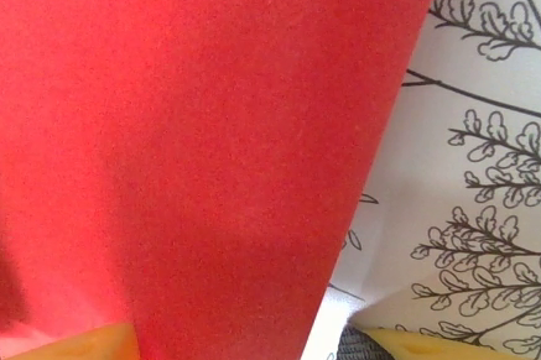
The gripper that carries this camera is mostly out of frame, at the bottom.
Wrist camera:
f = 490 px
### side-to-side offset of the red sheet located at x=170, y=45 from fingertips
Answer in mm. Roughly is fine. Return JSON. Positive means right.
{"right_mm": -13}

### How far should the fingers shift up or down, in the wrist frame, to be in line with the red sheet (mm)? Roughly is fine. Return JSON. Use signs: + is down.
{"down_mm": -56}

